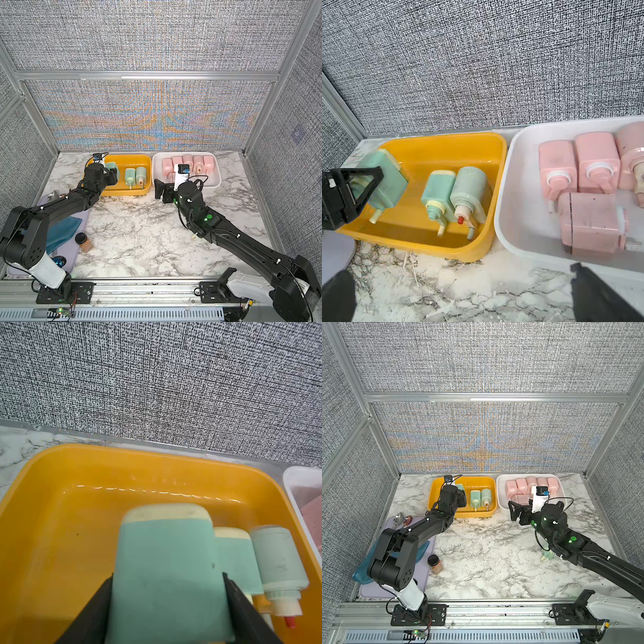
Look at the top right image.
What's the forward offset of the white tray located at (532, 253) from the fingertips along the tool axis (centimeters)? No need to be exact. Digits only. 14
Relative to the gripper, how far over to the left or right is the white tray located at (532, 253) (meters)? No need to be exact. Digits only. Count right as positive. 0.09
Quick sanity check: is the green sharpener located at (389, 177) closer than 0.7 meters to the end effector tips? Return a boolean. true
